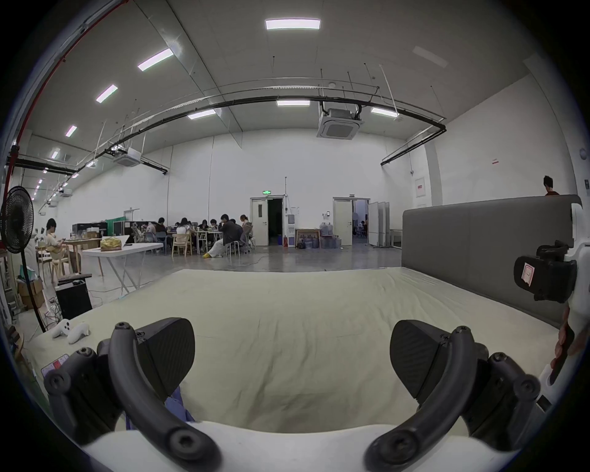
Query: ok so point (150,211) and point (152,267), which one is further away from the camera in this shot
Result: My answer is point (150,211).
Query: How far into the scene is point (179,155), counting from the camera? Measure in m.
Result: Depth: 6.88 metres.
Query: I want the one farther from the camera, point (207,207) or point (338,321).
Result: It would be point (207,207).
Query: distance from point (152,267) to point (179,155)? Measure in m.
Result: approx 6.48 metres
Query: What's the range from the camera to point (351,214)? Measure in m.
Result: That's 7.46 metres.
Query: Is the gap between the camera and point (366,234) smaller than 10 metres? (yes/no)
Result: Yes
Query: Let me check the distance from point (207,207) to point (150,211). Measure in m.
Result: They're about 3.49 metres apart.
